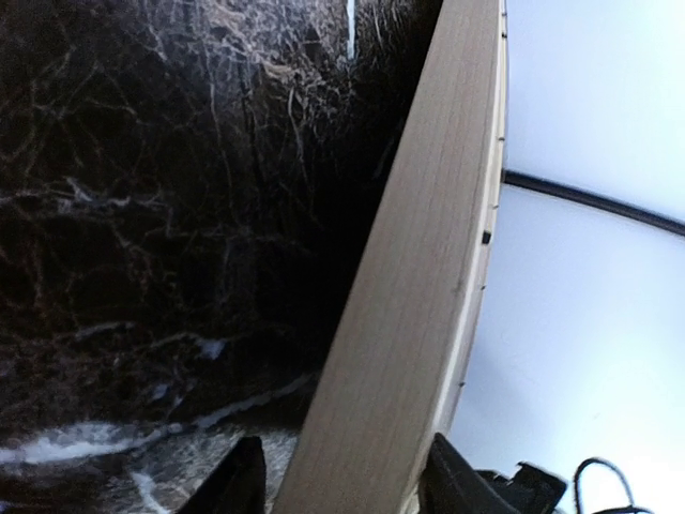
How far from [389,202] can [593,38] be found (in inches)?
22.36

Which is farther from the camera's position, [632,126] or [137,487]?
[632,126]

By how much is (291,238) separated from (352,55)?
66mm

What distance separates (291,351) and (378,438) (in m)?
0.069

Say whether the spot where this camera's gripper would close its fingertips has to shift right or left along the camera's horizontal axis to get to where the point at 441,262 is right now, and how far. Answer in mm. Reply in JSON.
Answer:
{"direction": "right", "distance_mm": 22}

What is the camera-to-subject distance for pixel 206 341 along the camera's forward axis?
0.298ft

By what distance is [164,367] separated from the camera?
8.0 cm

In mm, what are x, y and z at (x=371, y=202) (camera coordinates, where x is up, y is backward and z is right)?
(24, -157, 17)

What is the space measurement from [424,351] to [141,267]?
0.061m

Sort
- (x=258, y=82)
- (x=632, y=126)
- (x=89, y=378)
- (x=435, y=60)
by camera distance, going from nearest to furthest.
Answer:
1. (x=89, y=378)
2. (x=258, y=82)
3. (x=435, y=60)
4. (x=632, y=126)

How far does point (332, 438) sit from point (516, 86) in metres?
0.699

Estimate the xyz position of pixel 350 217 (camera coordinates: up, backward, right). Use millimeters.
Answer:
(16, -145, 7)

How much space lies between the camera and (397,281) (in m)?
0.082

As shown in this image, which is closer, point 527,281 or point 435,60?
point 435,60

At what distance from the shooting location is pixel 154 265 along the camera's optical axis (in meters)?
0.071

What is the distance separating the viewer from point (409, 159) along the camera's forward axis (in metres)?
0.096

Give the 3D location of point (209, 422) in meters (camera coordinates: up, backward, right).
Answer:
(-0.050, -0.100, -0.038)

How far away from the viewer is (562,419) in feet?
2.198

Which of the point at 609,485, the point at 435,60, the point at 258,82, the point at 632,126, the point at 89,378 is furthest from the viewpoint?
the point at 609,485

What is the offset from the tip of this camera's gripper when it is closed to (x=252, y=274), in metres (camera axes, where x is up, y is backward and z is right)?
(0.049, -0.008, -0.025)

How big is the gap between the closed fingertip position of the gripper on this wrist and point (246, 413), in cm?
4.0

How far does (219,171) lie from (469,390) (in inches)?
33.18

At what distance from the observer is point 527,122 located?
0.651 meters

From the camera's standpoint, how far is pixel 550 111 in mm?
584

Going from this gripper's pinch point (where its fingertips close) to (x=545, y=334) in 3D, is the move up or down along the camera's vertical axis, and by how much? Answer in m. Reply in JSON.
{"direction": "down", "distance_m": 0.124}

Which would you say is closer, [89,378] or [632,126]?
[89,378]

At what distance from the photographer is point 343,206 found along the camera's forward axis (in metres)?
0.136
